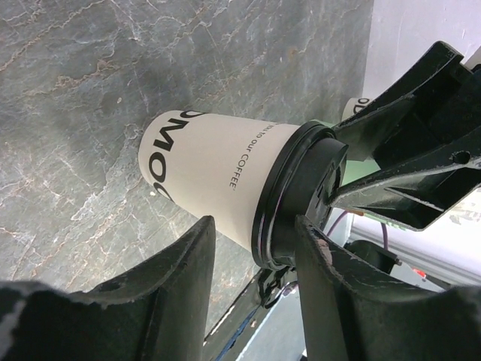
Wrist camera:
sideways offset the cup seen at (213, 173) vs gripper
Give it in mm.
Best guess: 23 mm left.
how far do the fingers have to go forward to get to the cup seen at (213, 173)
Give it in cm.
About 4.2 cm along the axis.
